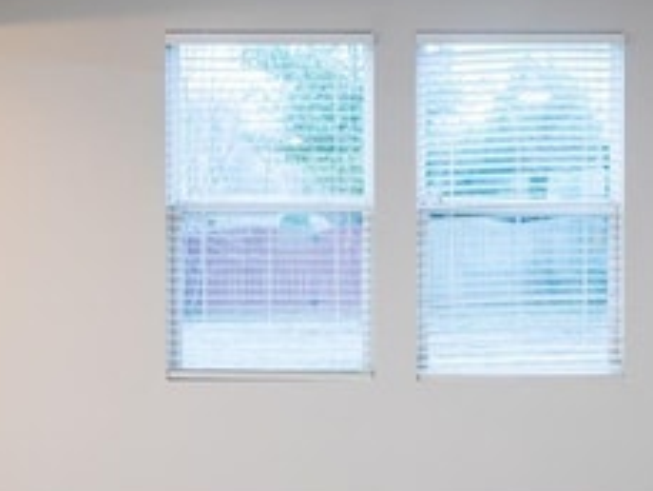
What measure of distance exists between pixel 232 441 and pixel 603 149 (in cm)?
217

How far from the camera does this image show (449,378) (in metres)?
5.11

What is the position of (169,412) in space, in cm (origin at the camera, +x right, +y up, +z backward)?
(-71, -76, -519)

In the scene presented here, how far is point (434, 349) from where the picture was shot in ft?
16.9

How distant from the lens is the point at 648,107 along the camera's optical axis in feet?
16.6

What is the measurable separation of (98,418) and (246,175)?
1.30 metres

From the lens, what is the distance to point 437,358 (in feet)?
16.9

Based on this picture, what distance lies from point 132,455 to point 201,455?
313mm

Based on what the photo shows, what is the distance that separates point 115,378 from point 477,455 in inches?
66.5

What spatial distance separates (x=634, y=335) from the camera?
5.05 metres

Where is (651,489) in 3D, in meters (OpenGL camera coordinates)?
(1.49, -1.11, -5.06)

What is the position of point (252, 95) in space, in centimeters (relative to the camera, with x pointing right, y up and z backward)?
(-34, 69, -521)

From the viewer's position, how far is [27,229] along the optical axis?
5216 millimetres

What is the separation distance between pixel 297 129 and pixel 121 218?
902 millimetres

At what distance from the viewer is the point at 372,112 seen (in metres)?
5.14

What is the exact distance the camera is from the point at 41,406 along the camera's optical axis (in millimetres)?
5226

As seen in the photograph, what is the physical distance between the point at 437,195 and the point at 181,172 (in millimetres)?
1189

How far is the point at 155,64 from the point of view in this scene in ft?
17.0
